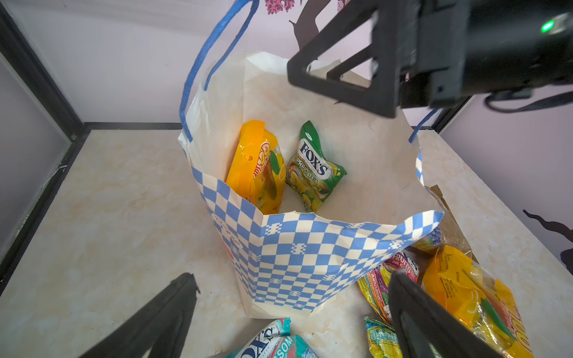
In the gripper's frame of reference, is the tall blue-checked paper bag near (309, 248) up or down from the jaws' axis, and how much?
It's 3.7 centimetres down.

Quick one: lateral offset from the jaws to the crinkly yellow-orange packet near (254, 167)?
That's 5.6 centimetres to the left.

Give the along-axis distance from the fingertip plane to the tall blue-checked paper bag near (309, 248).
Roughly 5.7 centimetres ahead of the tips.

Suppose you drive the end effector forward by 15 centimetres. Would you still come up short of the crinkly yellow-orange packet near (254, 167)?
Yes

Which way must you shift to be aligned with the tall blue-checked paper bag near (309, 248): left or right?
right

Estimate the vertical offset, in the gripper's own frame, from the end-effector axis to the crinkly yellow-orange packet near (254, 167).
Move the gripper 5.7 centimetres down.

